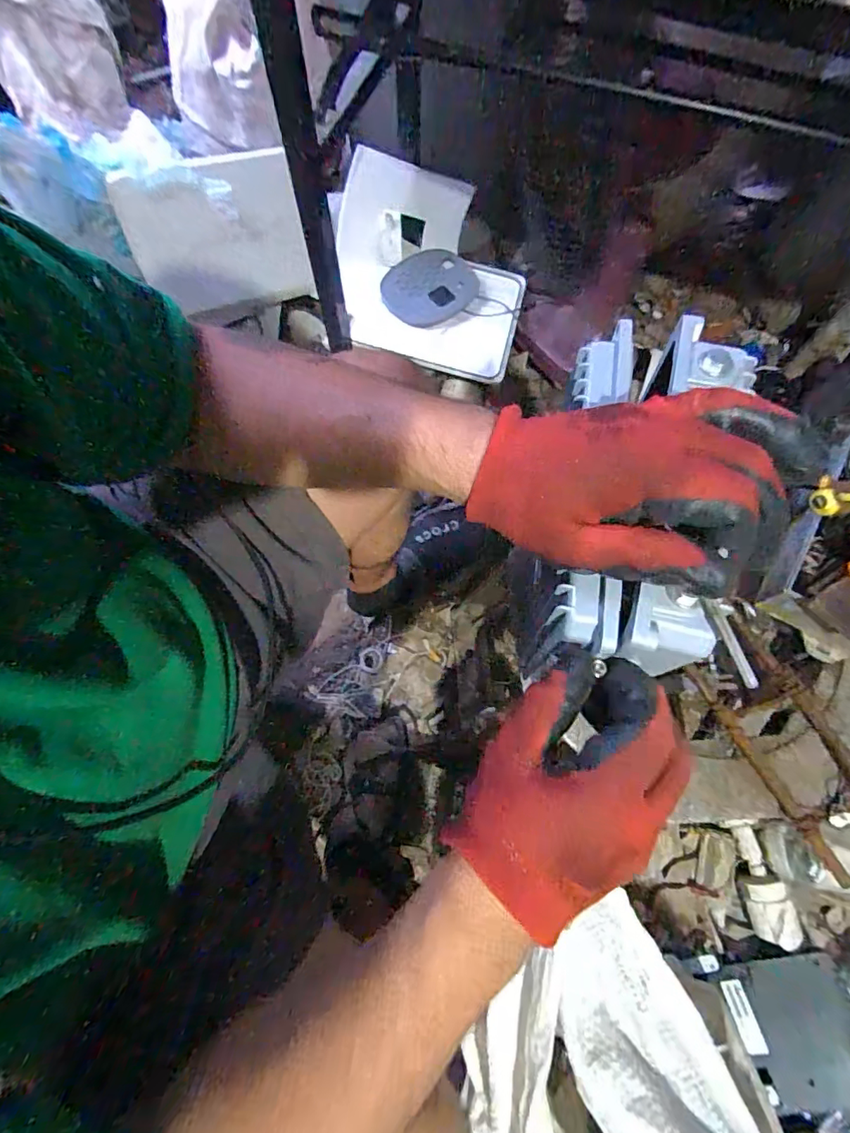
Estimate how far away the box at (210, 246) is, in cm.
82.2
